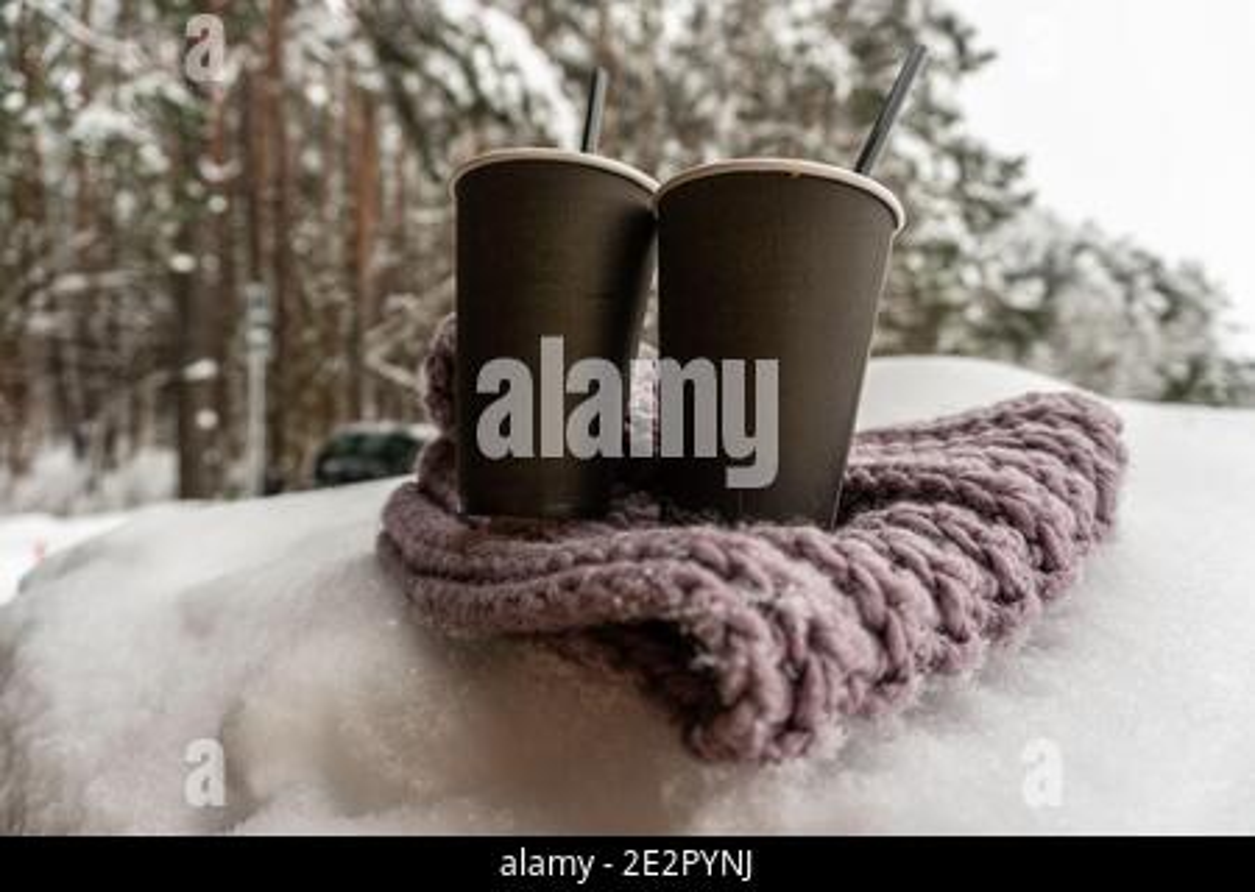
(1) how long is the paper cup at (779, 310)
Solution: I'd guess 13.2cm.
(2) Would you mind estimating how wide the black drinking straw at (891, 110) is?
Solution: Around 0.6cm across.
(3) Check the length of the black paper cup at (536, 294).
Solution: It's about 13.8cm long.
(4) Tell me the width of the paper cup at (779, 310) in the real world.
Solution: That'd be about 7.9cm.
(5) Which is nearest the camera out of the purple knitted scarf at (785, 586) and the black paper cup at (536, 294)?
Solution: It's the purple knitted scarf.
